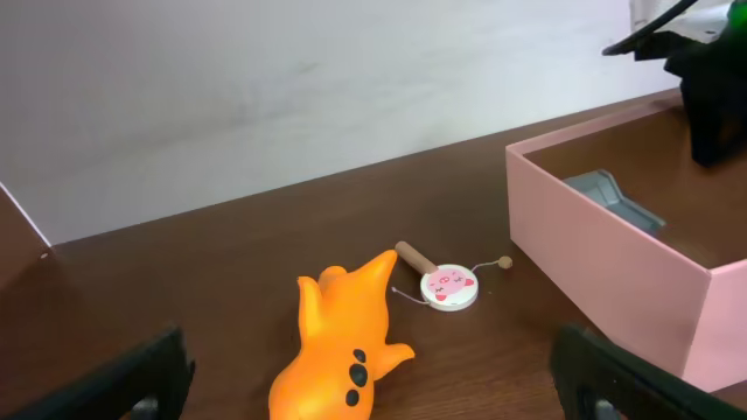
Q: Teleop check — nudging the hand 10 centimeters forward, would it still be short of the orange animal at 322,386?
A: no
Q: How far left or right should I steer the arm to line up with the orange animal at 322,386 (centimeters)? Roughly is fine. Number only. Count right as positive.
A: -3
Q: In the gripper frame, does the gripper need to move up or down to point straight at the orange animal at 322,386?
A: down
